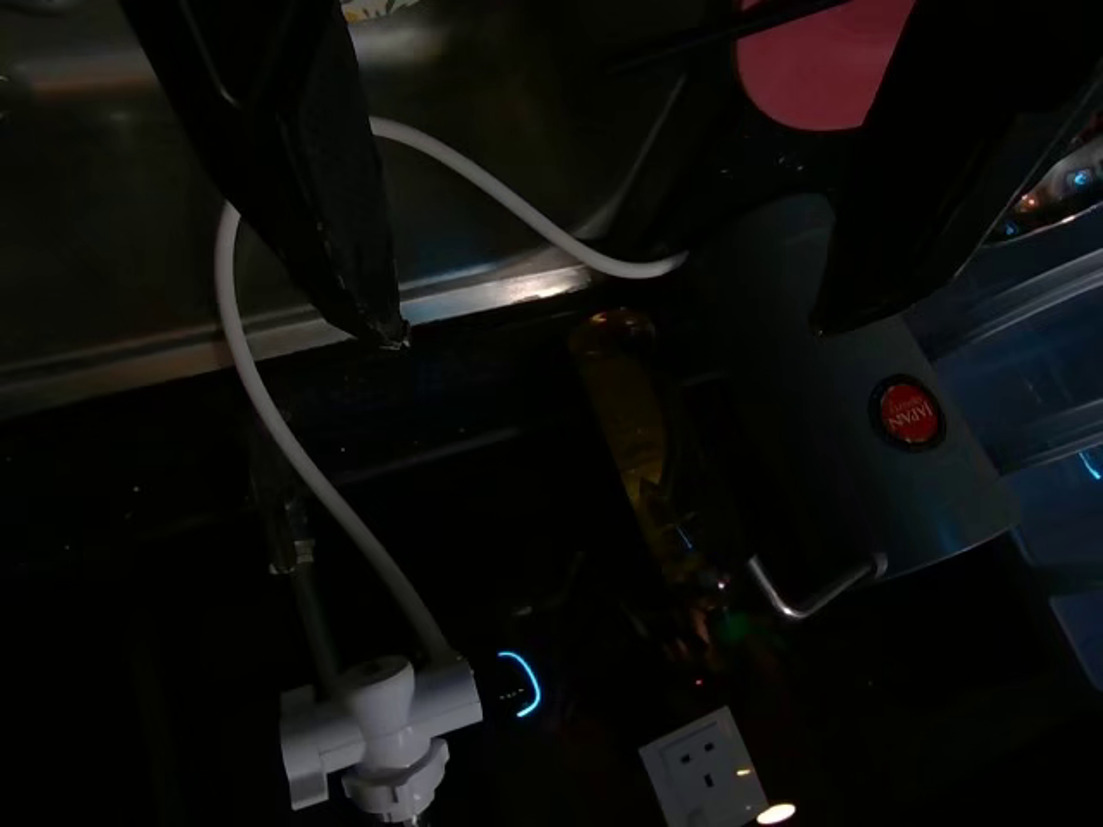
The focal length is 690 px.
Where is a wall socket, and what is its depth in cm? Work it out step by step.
Location: (702, 774)
Edge pixels: (657, 797), (750, 760)
Apparent span = sqrt((750 - 657)^2 + (797 - 760)^2) = 100 px
Physical span: about 7.8 cm
Distance = focal length * physical span / apparent span = 690 * 7.8 / 100 = 53.8 cm
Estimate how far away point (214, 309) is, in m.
0.426
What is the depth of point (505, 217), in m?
0.473
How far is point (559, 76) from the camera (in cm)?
43.6
